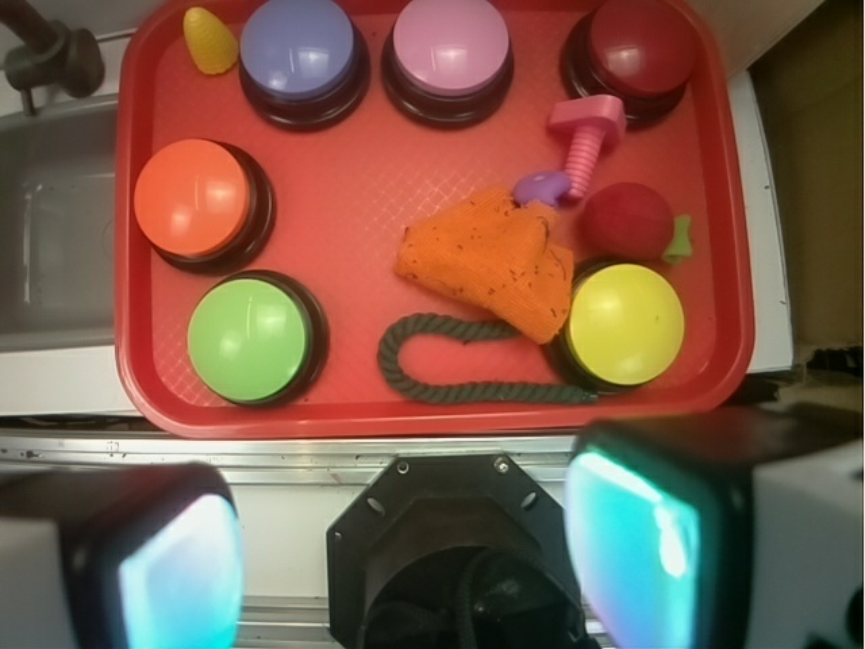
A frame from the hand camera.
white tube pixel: white tube not found
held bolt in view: nope
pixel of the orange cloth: [485, 261]
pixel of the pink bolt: [585, 139]
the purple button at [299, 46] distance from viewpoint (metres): 0.263
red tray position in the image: [354, 371]
